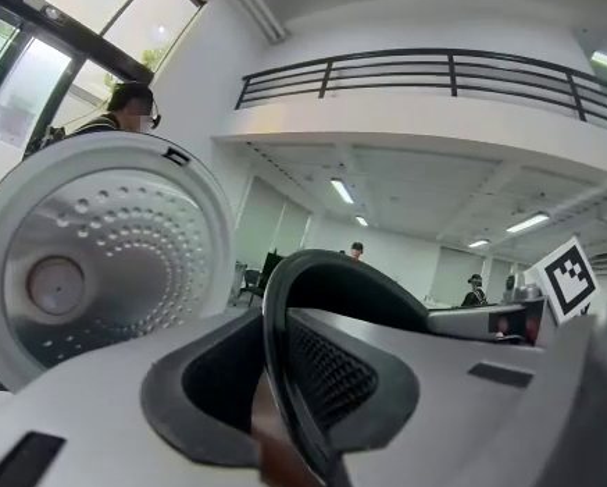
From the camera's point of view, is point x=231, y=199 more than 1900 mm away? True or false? true
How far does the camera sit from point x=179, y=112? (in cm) 219.6 cm
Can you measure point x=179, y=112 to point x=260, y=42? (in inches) 89.9 in
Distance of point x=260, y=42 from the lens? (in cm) 279.1 cm
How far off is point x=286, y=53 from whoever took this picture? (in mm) 2653 mm
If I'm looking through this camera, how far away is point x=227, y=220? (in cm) 24.6 cm
